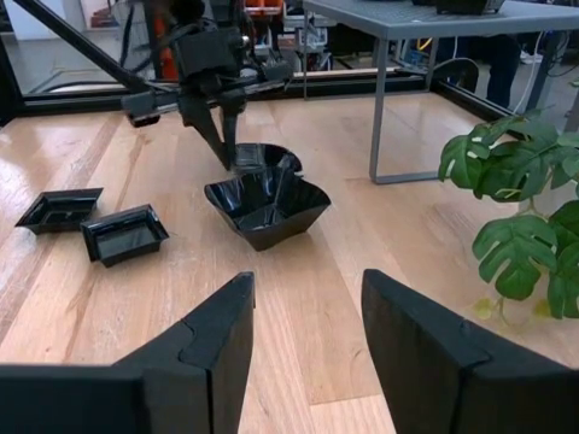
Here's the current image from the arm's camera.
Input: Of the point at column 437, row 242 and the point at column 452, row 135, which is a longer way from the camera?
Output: point at column 452, row 135
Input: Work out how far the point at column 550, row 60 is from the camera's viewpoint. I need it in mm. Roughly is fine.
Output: 2655
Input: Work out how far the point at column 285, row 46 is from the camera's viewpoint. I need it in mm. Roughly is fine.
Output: 2141
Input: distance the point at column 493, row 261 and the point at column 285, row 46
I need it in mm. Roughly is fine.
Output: 2134
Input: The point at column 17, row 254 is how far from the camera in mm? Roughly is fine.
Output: 315
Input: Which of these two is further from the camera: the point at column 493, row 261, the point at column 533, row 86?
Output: point at column 533, row 86
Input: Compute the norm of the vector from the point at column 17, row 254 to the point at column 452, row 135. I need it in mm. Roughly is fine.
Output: 523
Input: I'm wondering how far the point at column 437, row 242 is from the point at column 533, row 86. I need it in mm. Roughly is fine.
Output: 3020
